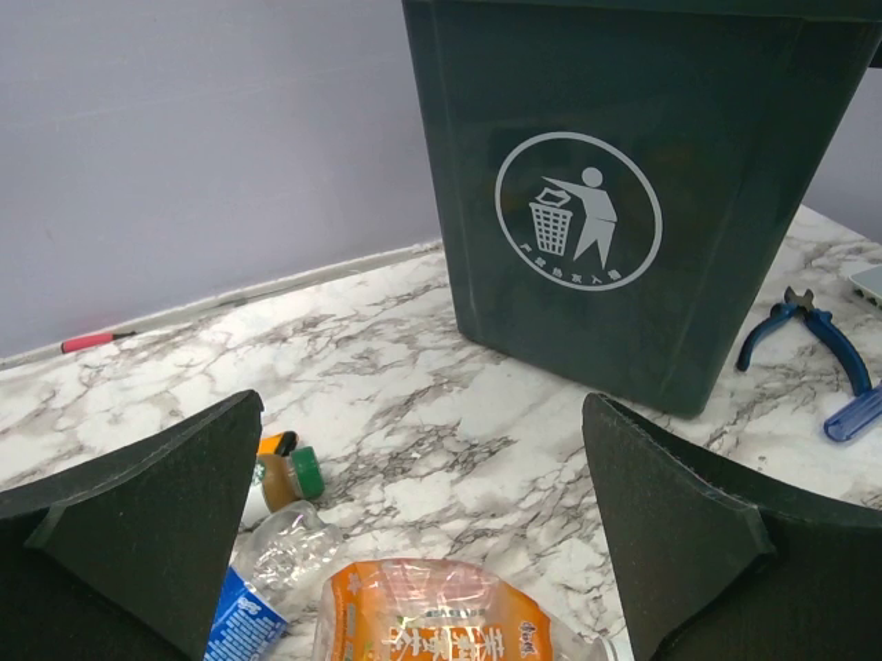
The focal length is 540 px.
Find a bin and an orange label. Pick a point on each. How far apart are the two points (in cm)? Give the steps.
Bin: at (626, 148), depth ≈ 34.4 cm
Orange label: at (403, 609), depth ≈ 33.9 cm
Gap across the image ≈ 32.6 cm
Depth gap = 34.4 - 33.9 = 0.5 cm
Distance = sqrt(gap across the image^2 + depth gap^2) = sqrt(32.6^2 + 0.5^2) = 32.6 cm
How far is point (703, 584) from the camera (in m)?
0.081
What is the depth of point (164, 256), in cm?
65.2
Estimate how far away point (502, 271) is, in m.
0.483
